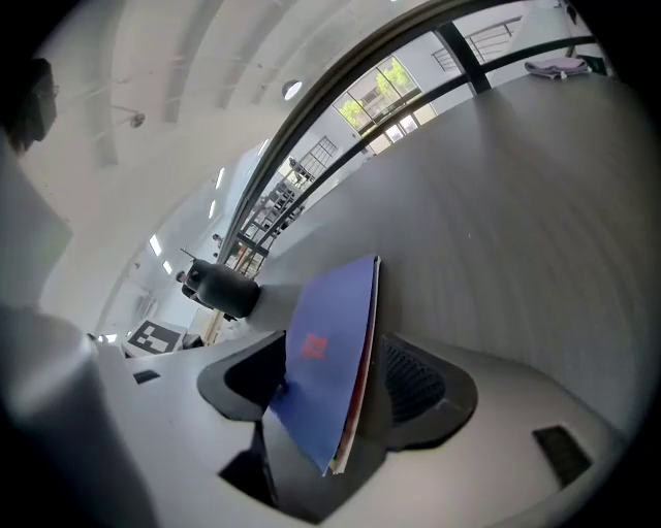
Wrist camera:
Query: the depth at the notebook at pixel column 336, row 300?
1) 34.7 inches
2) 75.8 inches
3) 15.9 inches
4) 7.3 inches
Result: 4) 7.3 inches
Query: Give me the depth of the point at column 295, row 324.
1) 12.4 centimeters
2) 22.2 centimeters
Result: 2) 22.2 centimeters
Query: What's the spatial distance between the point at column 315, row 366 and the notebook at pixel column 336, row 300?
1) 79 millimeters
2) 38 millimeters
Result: 1) 79 millimeters
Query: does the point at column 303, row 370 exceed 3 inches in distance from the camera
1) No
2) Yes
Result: 2) Yes
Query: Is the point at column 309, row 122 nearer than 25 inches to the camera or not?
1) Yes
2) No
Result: 1) Yes
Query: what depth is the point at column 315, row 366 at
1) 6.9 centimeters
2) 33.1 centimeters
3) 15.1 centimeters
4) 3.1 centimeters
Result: 3) 15.1 centimeters
